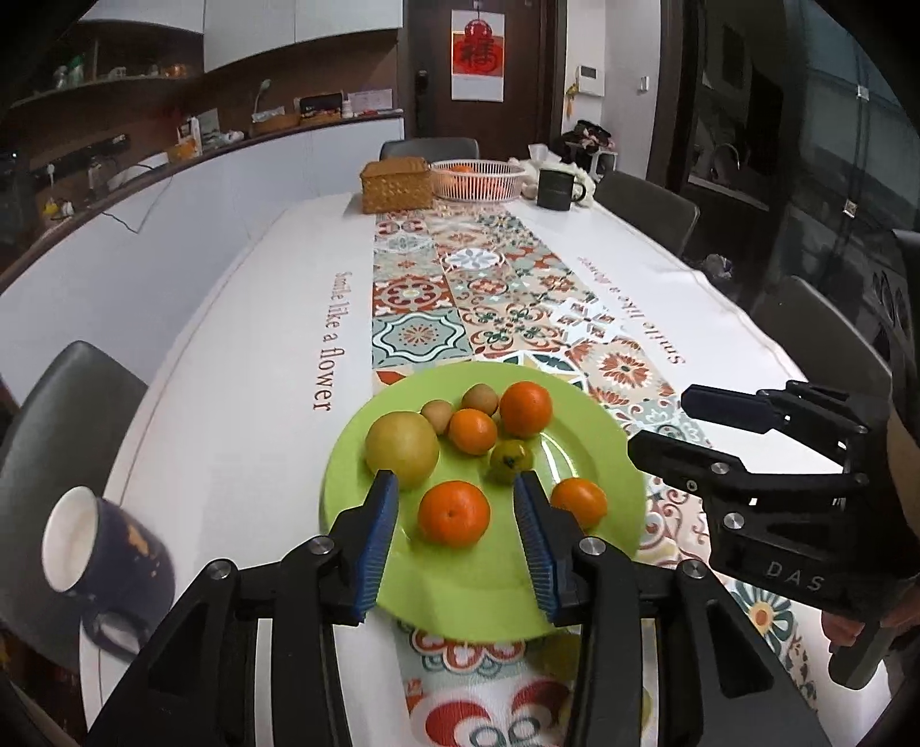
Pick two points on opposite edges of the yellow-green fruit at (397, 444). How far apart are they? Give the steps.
True size ≈ 4.7 cm
Edges: (369, 429), (436, 465)
Apparent size = √((436 − 369)² + (465 − 429)²) = 76 px
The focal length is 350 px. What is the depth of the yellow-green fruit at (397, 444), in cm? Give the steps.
Depth = focal length × true size ÷ apparent size = 350 × 4.7 ÷ 76 = 21.6 cm
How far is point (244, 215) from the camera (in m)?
1.416
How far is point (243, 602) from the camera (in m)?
0.062
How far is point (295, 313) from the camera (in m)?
0.403
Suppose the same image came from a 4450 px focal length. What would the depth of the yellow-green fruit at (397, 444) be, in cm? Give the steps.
Depth = focal length × true size ÷ apparent size = 4450 × 4.7 ÷ 76 = 275.2 cm
